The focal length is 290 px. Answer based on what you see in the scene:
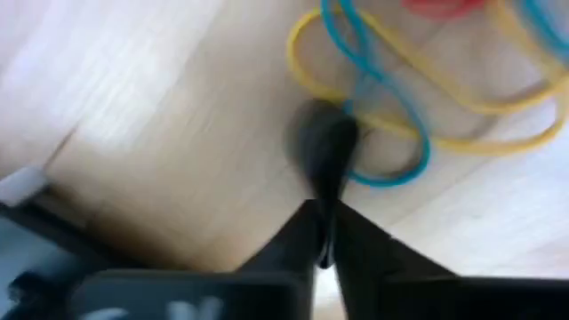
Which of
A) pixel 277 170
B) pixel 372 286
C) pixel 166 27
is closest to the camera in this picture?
pixel 372 286

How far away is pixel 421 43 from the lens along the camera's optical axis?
76 mm

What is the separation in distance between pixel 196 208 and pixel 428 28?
99mm

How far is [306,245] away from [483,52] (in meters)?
0.068

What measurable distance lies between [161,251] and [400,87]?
0.120 metres

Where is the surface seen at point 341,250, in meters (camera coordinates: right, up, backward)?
(0.016, -0.025, -0.084)

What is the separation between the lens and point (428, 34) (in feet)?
0.244

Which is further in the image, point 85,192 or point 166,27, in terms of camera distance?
point 85,192

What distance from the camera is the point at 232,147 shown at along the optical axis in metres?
0.099

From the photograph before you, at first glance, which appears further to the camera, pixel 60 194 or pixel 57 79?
pixel 60 194

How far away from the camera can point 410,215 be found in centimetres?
10.6

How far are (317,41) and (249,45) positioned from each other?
0.75 inches

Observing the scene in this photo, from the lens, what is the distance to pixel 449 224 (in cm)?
10.7

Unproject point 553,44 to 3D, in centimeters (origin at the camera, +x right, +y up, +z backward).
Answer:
(6.8, 3.0, -7.3)

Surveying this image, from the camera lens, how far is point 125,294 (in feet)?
0.117

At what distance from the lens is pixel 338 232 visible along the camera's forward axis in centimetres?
8.7

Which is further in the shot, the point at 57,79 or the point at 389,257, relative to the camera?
the point at 57,79

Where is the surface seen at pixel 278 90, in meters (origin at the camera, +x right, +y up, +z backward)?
(-0.003, 0.022, -0.087)

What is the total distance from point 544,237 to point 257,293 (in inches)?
4.80

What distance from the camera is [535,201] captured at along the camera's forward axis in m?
0.098

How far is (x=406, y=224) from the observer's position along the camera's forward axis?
4.28 inches

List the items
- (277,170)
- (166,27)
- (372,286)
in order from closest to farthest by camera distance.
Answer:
(372,286) → (166,27) → (277,170)
